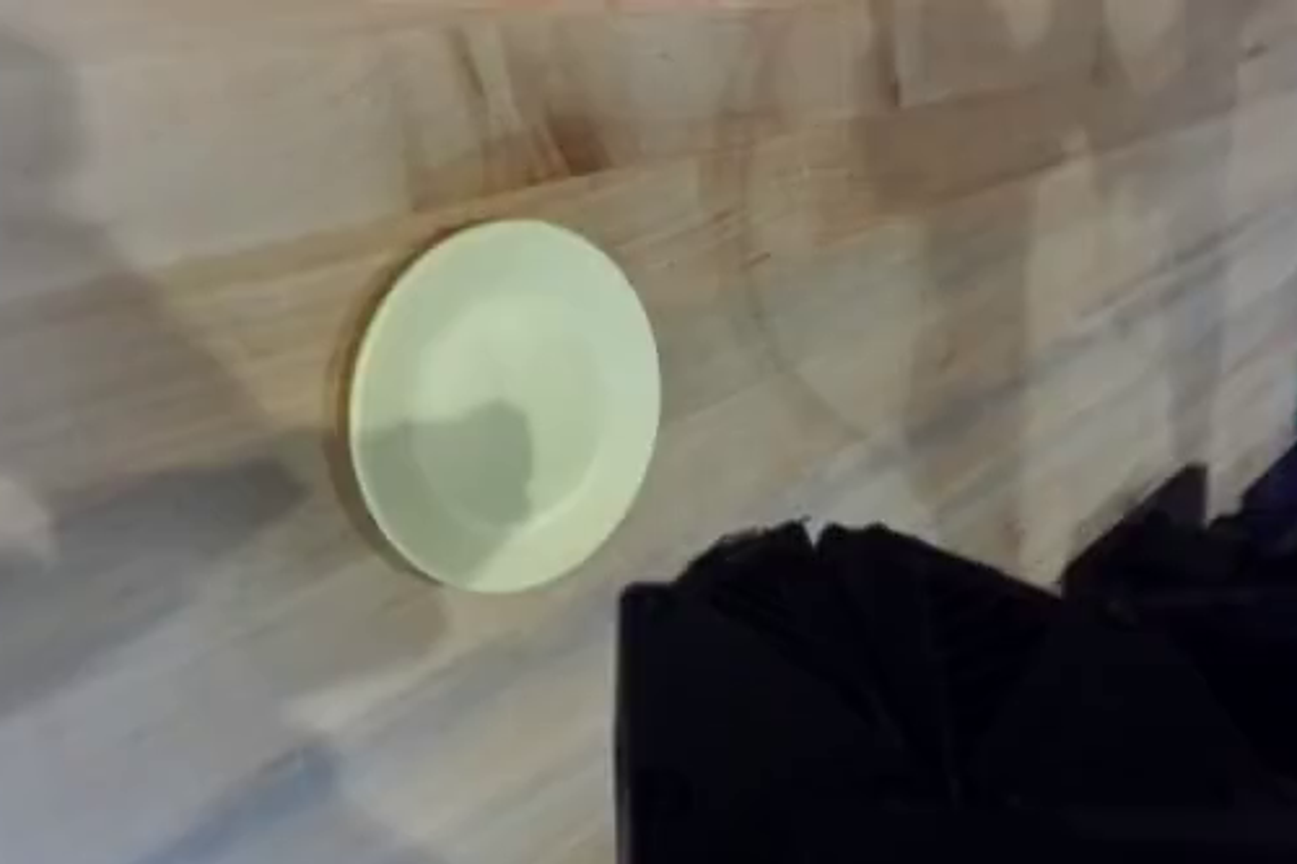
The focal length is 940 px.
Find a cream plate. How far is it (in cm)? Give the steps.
Pixel: (504, 377)
Opposite edges: (503, 224), (503, 590)
Apparent span = 590 - 224 = 366 px
Real span ≈ 11.4 cm
Distance from the camera = focal length · real span / apparent span = 940 · 11.4 / 366 = 29.3 cm
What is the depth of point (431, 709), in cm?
30.3
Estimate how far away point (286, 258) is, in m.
0.248
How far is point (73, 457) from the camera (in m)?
0.225
